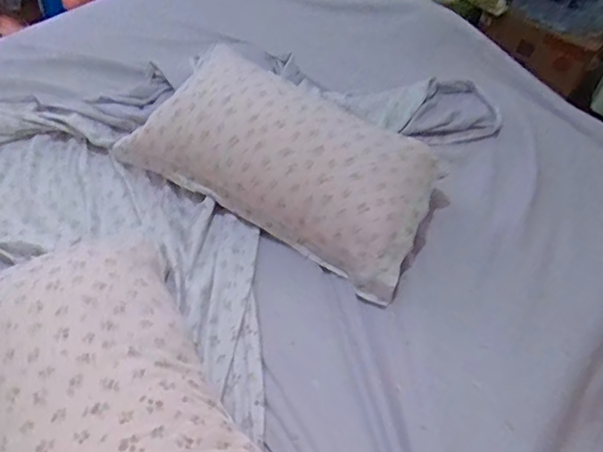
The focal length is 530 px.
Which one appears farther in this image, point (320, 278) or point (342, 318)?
point (320, 278)

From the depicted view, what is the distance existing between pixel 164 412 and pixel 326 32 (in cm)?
127.4

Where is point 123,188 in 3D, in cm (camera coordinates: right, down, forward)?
(-41.3, -8.7, 120.2)

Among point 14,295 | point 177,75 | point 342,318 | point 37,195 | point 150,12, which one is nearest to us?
point 14,295

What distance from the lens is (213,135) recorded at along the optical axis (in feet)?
3.625

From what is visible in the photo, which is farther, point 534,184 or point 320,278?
point 534,184

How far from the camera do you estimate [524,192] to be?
4.617 feet

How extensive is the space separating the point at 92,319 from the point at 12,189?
593 mm

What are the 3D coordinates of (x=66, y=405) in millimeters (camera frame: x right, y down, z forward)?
(-305, 233, 670)

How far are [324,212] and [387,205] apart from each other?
0.408 ft

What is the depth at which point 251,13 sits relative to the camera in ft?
5.530

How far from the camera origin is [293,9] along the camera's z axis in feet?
5.361

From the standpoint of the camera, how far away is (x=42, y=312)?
0.773 meters

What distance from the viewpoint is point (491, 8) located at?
1994 mm

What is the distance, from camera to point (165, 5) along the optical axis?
1679 mm

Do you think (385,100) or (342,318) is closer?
(342,318)

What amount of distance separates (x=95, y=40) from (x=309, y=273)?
1.072 meters

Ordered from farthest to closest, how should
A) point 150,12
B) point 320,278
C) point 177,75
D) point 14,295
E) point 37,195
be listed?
point 150,12, point 177,75, point 37,195, point 320,278, point 14,295

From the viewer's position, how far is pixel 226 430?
0.722m

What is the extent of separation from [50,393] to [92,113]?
84.1 cm

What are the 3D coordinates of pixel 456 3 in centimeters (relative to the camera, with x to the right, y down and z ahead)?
(63.1, -91.3, 219.7)

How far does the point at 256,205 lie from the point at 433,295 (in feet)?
1.319

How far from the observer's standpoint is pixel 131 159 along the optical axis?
4.073 feet
